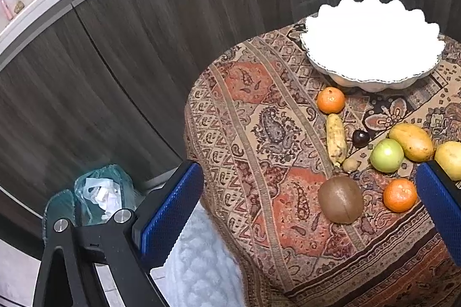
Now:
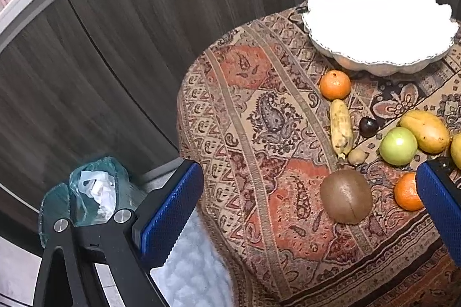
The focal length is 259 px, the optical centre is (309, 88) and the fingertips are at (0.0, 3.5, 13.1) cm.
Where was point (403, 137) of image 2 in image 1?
[391, 147]
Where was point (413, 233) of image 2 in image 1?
[400, 232]
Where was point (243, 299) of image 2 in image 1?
[252, 290]
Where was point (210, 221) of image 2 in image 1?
[220, 223]
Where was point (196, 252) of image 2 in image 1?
[209, 250]
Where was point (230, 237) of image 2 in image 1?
[238, 236]
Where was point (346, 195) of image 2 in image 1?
[341, 199]
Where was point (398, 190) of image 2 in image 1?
[387, 194]
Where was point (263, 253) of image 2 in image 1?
[268, 250]
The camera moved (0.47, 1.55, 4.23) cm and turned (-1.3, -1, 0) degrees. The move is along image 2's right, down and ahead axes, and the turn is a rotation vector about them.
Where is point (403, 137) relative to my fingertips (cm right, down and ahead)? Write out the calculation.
Match in image 1: (391, 147)
Lens distortion: small
Without the rotation = (391, 147) rotated by (1.3, 1, 0) degrees = (396, 141)
Parallax in x = 396 − 403 = -7 px, too small to triangulate
Estimated depth ≈ 29.5 cm
Right of the camera ≈ 11.4 cm
Down from the camera ≈ 5.9 cm
From the fingertips = (right, down, depth) − fingertips = (11.4, 5.9, 29.5) − (0.0, 3.5, 13.1) = (11.4, 2.4, 16.4) cm
Between the fingers? no
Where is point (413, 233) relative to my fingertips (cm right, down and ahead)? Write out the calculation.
Match in image 1: (400, 232)
Lens distortion: too large to triangulate
Estimated depth ≈ 24.8 cm
Right of the camera ≈ 12.1 cm
Down from the camera ≈ 16.9 cm
From the fingertips = (right, down, depth) − fingertips = (12.1, 16.9, 24.8) − (0.0, 3.5, 13.1) = (12.1, 13.4, 11.7) cm
Between the fingers? no
